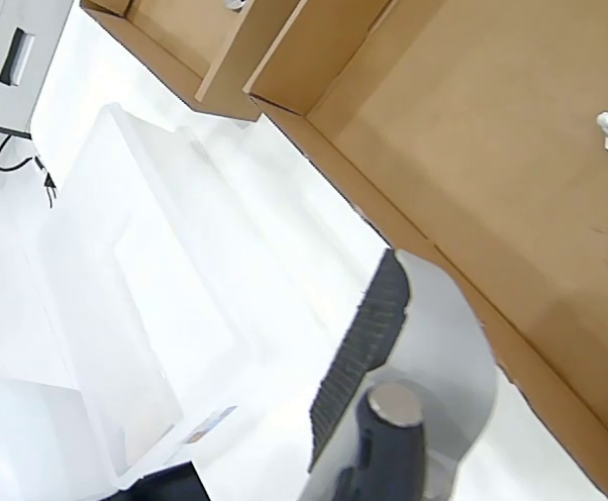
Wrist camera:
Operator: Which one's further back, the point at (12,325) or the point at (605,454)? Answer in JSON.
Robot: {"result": "point at (12,325)"}
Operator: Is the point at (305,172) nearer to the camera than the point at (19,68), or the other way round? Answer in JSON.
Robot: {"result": "point at (305,172)"}
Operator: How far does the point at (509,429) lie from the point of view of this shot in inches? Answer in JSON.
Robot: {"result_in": 11.9}
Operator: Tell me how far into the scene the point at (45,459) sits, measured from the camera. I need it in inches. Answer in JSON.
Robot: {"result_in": 17.4}
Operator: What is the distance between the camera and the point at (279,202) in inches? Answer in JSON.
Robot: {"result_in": 16.6}
